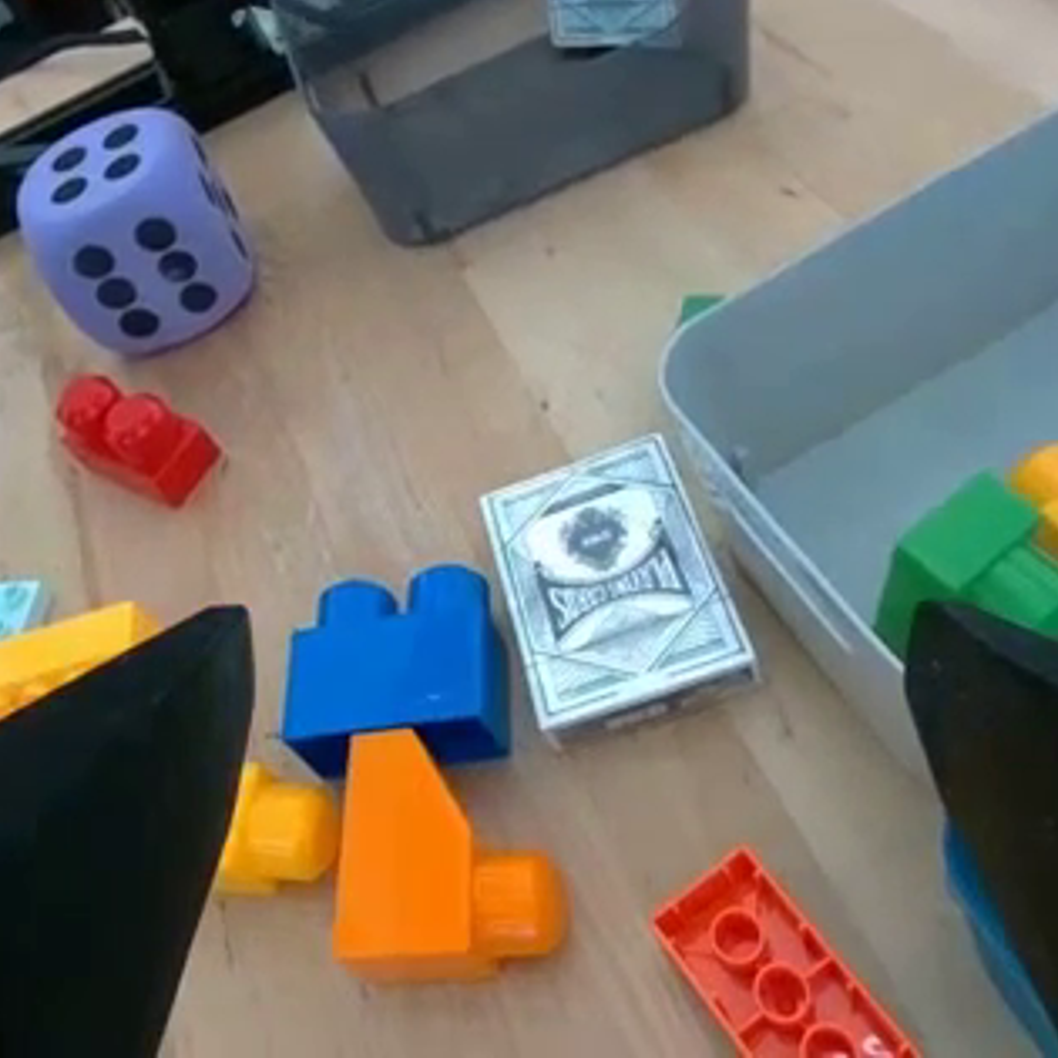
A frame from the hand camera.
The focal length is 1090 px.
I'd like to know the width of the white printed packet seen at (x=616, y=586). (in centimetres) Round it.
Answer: roughly 6 centimetres
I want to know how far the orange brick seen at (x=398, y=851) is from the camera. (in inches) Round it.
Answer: Roughly 12 inches from the viewpoint.
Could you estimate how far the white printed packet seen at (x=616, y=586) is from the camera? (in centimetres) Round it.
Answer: Roughly 34 centimetres from the viewpoint.
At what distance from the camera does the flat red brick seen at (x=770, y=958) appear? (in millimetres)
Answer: I'd estimate 264 millimetres.
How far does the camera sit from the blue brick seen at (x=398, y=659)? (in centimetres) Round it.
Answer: Looks like 33 centimetres.
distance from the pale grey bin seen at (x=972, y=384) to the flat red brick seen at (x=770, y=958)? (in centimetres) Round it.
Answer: I get 20 centimetres.
